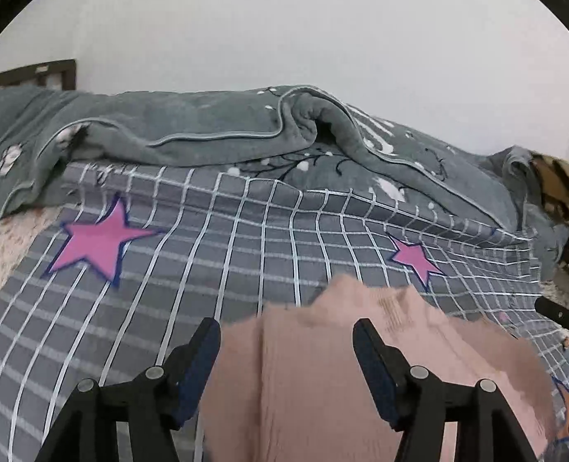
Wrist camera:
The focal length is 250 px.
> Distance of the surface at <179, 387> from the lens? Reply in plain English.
0.062 meters or so.
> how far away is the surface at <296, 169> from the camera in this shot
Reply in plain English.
0.396 meters from the camera.
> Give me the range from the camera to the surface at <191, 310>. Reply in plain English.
Approximately 0.223 meters.
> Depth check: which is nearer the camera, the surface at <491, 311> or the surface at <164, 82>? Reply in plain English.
The surface at <491, 311>, I think.
